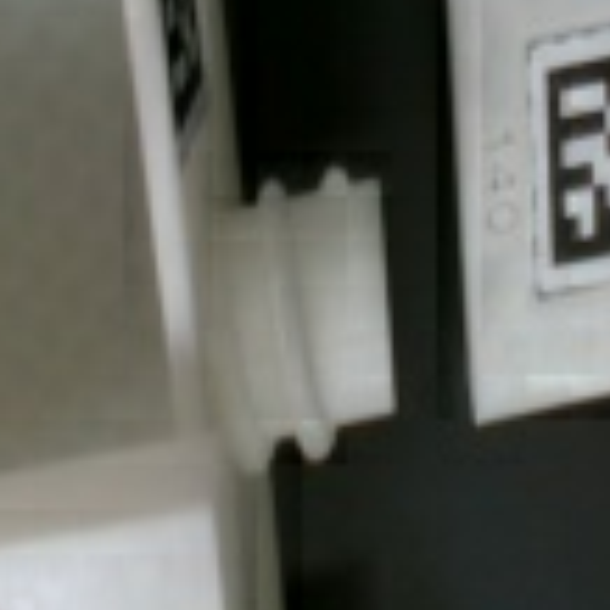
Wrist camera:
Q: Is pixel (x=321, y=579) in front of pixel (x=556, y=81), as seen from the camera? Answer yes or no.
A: No
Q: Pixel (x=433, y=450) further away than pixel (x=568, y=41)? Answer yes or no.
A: Yes
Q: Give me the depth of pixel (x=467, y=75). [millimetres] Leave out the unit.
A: 143
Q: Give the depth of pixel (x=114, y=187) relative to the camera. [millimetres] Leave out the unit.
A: 161
